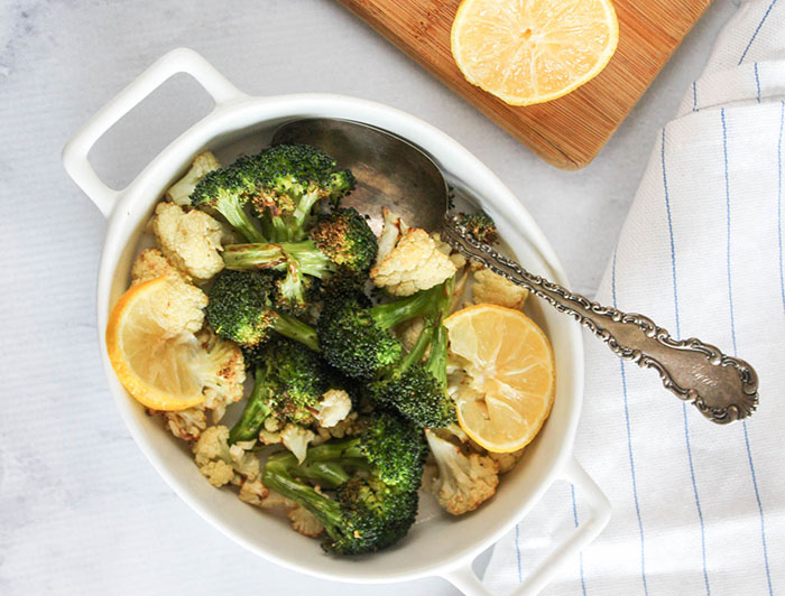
Input: Grasp planning: width of the green vegetable at 358,484?
Options: 118 millimetres | 437 millimetres | 61 millimetres | 227 millimetres
Output: 61 millimetres
Input: What distance separates the silver serving spoon at 431,212 from the green vegetable at 358,484?
Options: 111 millimetres | 531 millimetres | 51 millimetres | 243 millimetres
Output: 111 millimetres
Input: Which object, the silver serving spoon at 431,212 or the lemon slice at 501,375, has the longer longest side?
Options: the silver serving spoon | the lemon slice
Output: the silver serving spoon
